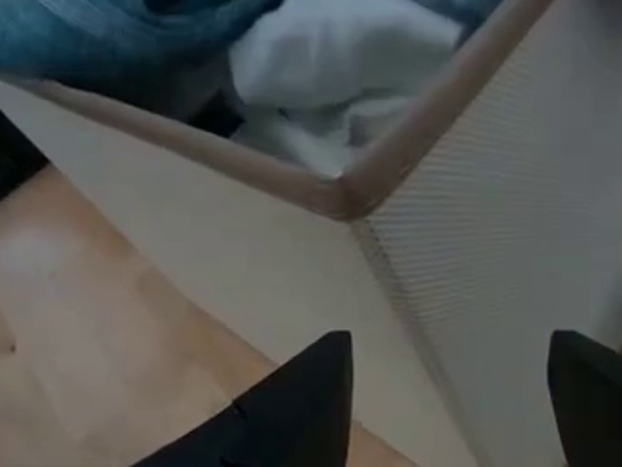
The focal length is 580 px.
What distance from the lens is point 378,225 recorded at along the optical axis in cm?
10.7

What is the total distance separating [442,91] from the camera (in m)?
0.108

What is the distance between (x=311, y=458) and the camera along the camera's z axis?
0.074m

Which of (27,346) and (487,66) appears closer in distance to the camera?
(487,66)

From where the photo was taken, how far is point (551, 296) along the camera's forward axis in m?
0.169

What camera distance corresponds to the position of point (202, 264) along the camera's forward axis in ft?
0.844

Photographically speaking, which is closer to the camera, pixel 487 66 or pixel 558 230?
pixel 487 66

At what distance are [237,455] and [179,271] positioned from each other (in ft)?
0.911

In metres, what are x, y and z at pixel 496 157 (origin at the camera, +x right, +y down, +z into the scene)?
(0.041, -0.017, 0.124)

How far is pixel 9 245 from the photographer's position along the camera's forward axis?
0.592 m

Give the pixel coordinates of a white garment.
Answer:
[328, 45]

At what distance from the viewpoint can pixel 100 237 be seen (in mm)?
537

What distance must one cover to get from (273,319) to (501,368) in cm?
10.2

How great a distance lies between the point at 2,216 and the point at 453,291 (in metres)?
0.614

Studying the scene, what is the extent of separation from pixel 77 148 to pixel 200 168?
12.0cm

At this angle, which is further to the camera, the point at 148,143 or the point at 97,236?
the point at 97,236

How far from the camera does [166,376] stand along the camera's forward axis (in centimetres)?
39.1

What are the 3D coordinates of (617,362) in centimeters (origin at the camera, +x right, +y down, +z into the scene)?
(4.7, 2.0, 8.2)
